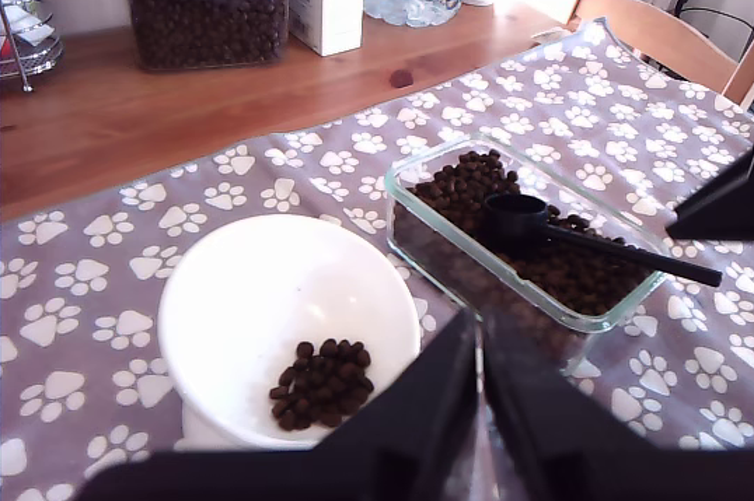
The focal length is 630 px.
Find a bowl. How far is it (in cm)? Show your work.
Position in the image: (268, 284)
Endpoints: (183, 400), (375, 249)
Size in pixels = √((375 − 183)² + (400 − 249)²) = 244 px
Physical size ≈ 13.0 cm
Distance = focal length × physical size ÷ size in pixels = 630 × 13.0 ÷ 244 = 33.6 cm
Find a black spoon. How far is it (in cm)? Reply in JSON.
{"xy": [513, 216], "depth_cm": 43.7}
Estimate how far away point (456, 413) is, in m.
0.098
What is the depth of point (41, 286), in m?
0.398
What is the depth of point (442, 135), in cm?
60.4
